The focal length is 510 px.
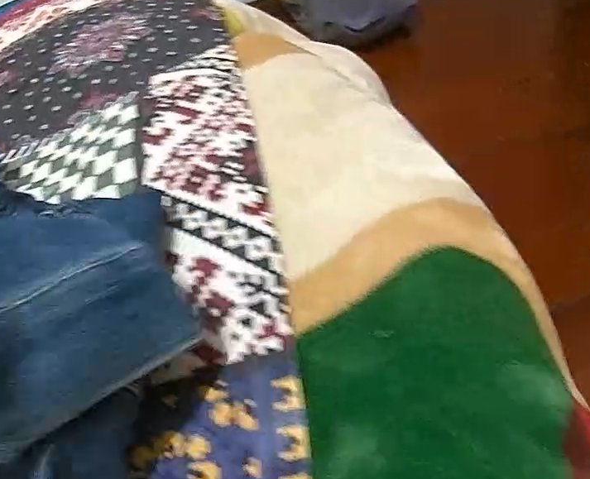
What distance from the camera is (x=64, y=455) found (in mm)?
145

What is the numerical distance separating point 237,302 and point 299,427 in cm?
6.4

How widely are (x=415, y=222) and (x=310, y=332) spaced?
0.207ft

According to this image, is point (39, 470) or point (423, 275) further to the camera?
point (423, 275)

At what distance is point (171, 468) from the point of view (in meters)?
0.171

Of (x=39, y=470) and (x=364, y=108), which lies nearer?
(x=39, y=470)

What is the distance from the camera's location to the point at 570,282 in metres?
0.821

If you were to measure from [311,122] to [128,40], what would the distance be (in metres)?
0.230

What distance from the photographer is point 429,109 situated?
1151mm

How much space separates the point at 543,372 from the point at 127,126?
0.277m

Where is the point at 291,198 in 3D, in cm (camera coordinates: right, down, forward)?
(-0.1, -1.9, 24.1)

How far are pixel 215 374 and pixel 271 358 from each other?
0.080ft

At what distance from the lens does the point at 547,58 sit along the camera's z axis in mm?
1251

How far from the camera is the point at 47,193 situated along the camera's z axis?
0.999ft

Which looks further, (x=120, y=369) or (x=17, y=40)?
(x=17, y=40)

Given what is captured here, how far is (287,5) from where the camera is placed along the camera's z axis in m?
1.412

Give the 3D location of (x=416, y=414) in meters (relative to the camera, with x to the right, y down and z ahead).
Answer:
(0.041, 0.053, 0.153)

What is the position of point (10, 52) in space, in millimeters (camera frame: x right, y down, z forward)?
(-290, -226, 472)

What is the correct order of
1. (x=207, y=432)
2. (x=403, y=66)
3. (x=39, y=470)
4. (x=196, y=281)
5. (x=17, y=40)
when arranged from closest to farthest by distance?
(x=39, y=470) < (x=207, y=432) < (x=196, y=281) < (x=17, y=40) < (x=403, y=66)

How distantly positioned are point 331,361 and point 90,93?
1.018 feet

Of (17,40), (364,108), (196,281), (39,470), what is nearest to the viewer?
(39,470)

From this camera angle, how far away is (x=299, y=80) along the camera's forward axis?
308 millimetres

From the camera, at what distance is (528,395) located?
14.2 cm
